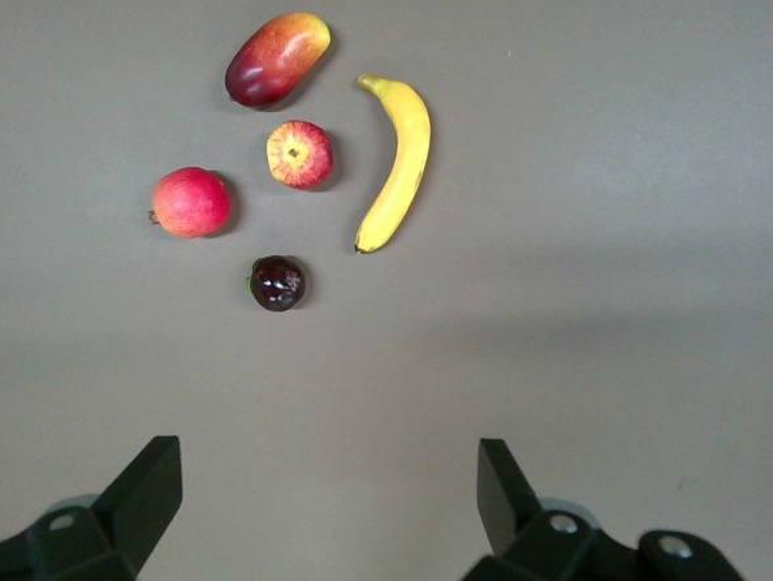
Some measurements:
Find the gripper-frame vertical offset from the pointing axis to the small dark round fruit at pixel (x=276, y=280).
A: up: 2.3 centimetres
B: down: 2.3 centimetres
A
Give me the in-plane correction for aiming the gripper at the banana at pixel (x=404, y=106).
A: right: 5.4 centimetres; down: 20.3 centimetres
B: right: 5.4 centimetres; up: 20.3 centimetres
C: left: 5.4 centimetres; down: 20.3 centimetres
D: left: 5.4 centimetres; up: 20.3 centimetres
B
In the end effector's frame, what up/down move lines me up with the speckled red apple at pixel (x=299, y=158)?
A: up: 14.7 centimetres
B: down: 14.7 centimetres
A
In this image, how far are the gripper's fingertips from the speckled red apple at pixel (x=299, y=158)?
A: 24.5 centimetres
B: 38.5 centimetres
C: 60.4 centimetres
B
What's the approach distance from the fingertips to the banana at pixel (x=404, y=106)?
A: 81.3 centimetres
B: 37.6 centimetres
B
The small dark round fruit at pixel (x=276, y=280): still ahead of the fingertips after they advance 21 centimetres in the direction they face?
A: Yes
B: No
A
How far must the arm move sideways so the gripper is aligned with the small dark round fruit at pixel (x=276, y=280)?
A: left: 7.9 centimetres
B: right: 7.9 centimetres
A
